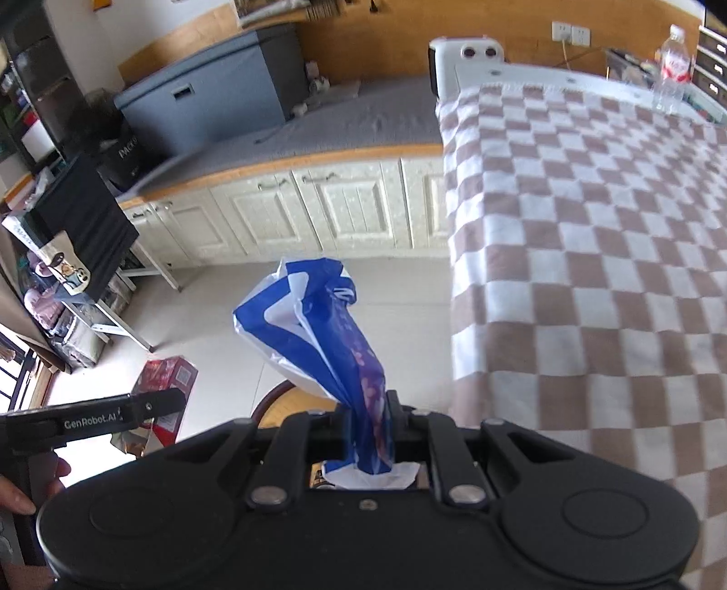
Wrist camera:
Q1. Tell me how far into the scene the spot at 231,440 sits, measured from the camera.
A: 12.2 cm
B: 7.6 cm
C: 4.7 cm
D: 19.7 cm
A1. B

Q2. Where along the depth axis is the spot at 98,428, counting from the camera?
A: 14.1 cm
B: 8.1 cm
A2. A

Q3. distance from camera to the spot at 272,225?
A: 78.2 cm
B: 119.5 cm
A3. B

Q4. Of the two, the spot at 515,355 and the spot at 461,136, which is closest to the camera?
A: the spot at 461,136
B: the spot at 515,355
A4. B

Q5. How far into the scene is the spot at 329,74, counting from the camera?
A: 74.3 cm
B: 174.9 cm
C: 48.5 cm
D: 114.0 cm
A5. D

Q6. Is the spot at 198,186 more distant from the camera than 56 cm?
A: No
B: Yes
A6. B

